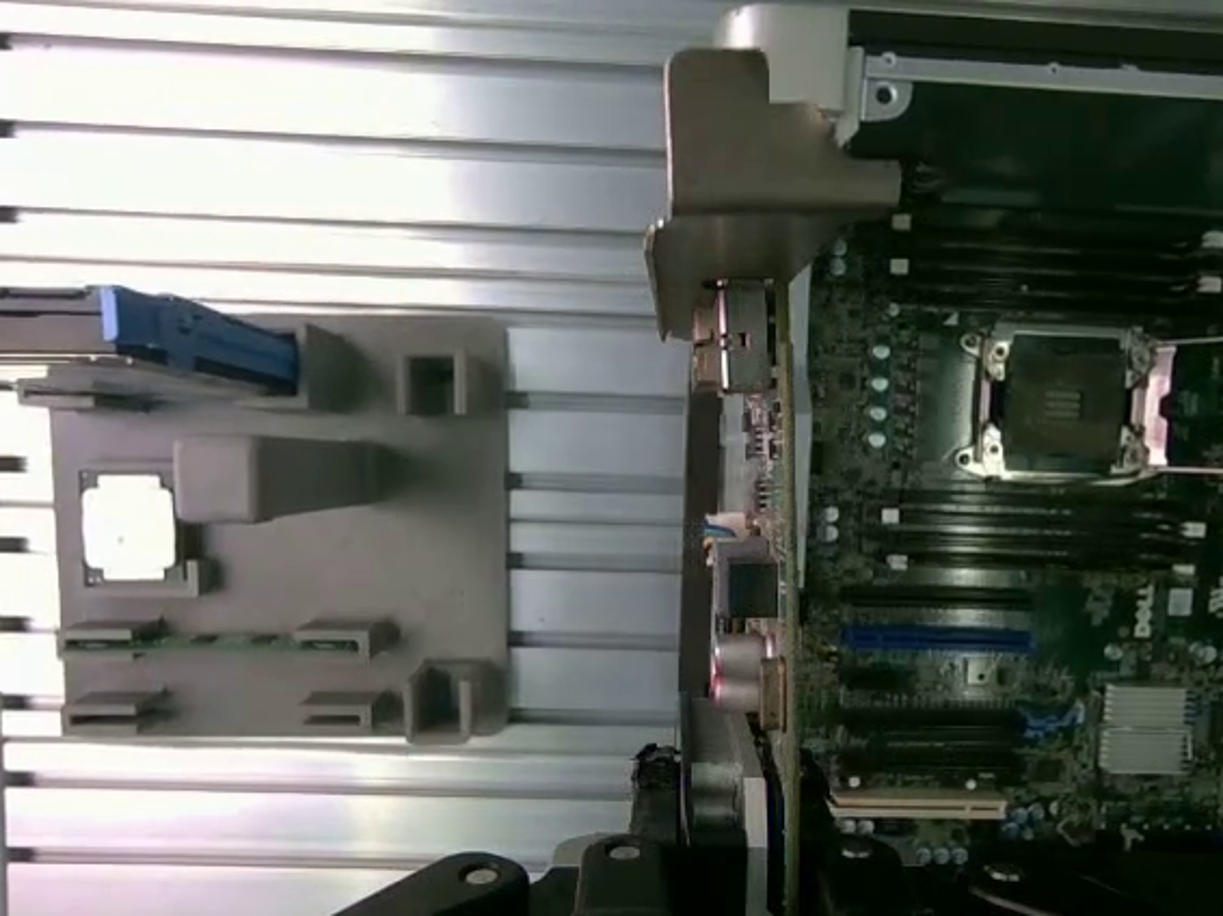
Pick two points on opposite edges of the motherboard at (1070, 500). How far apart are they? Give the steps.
True size ≈ 30.3 cm
Opposite edges: (1041, 839), (1095, 222)
Size in the image = √((1095 - 1041)² + (839 - 222)²) = 619 px
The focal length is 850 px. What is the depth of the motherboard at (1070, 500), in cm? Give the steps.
Depth = focal length · true size / size in the image = 850 · 30.3 / 619 = 41.6 cm
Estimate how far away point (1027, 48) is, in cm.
25.0
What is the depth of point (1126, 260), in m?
0.400
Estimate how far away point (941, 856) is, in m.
0.419
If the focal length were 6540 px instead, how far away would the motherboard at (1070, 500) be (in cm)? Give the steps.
Depth = focal length · true size / size in the image = 6540 · 30.3 / 619 = 320.1 cm
